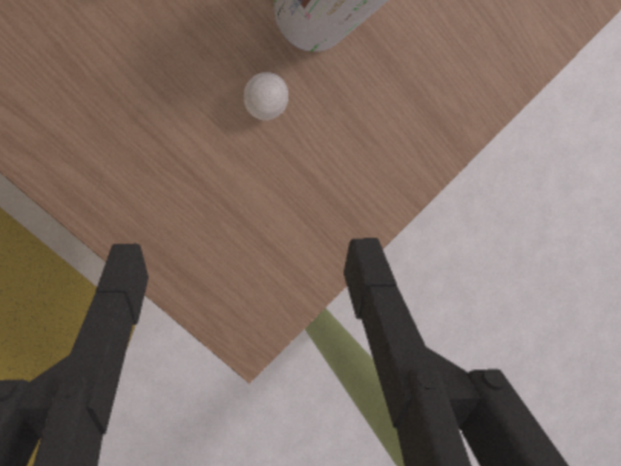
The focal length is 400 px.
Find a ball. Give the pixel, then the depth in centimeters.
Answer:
(266, 95), 29.8 centimeters

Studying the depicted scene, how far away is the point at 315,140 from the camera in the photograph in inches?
13.78

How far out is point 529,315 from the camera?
56.95 inches

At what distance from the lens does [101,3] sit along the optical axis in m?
0.284

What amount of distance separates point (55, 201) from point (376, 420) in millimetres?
637

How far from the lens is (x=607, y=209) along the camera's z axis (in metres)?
1.455

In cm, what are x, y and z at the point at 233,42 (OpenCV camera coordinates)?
(-6.3, -15.3, 31.7)

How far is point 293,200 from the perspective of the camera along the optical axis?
353mm

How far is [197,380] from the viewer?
1160 millimetres

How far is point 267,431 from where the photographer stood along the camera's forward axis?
125.4 centimetres

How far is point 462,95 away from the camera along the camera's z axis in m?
0.382

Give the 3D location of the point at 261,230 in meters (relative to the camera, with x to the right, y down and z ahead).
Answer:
(-0.045, -0.002, 0.349)
